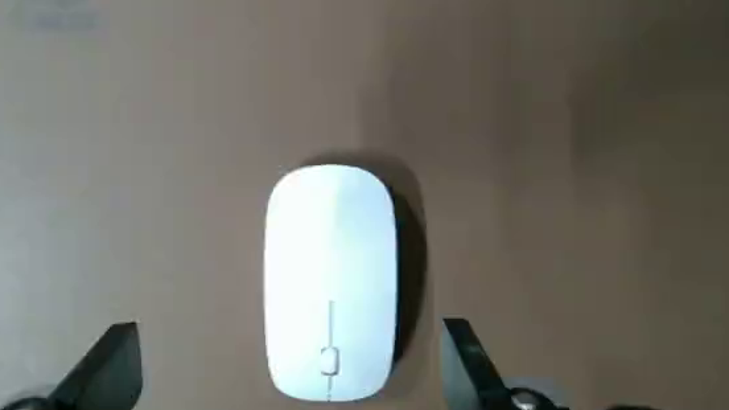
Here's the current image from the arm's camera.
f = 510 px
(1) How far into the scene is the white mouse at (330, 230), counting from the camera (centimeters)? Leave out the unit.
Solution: 22.3
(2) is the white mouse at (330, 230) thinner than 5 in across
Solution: yes
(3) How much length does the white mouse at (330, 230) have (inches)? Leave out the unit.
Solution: 4.3
